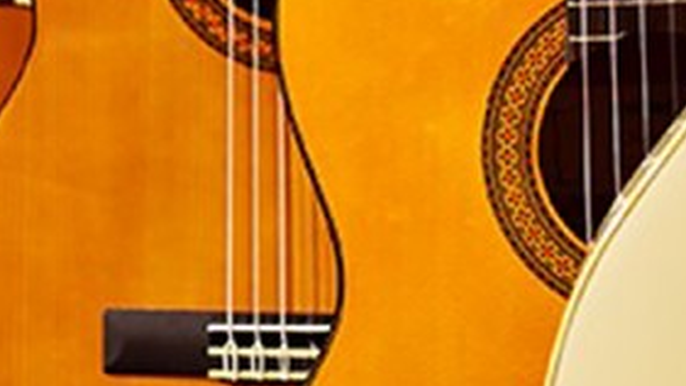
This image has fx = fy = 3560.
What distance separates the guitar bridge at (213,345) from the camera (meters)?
1.55 m.

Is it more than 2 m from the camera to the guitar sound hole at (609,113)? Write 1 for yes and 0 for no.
0

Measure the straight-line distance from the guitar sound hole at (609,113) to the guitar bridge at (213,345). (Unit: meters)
0.22 m.

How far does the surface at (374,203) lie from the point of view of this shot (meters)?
1.46 m.

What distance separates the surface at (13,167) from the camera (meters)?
1.58 m.

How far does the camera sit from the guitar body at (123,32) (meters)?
1.59 m.

